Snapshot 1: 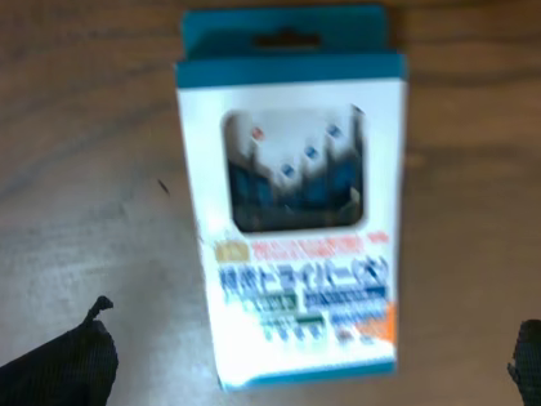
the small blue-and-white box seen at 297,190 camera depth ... 153 mm
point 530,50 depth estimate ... 157 mm
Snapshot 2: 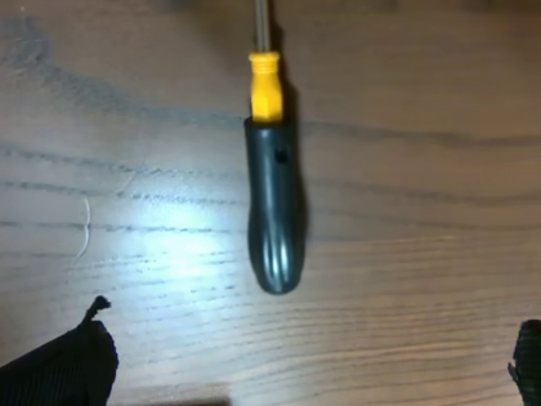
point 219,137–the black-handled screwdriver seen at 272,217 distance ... 37 mm
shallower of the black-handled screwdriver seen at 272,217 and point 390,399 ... The black-handled screwdriver seen at 272,217
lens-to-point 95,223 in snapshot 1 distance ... 174 mm
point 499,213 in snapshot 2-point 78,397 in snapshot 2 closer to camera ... Point 78,397 in snapshot 2
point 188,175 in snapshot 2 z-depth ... 173 mm
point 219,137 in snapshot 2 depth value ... 165 mm
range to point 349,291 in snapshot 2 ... 203 mm
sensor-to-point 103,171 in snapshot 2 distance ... 172 mm
